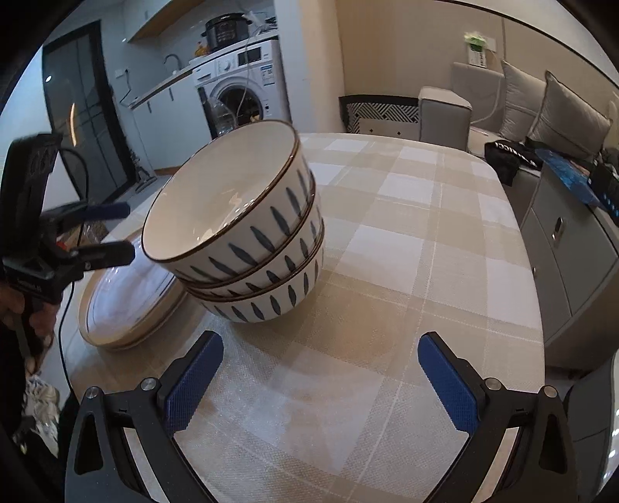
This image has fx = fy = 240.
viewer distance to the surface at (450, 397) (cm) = 7
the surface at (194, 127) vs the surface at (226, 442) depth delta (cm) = 121
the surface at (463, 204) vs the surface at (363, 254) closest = surface at (363, 254)
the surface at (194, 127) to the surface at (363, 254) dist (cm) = 178
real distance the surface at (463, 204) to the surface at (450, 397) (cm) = 29
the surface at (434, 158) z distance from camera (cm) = 39
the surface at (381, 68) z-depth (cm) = 105
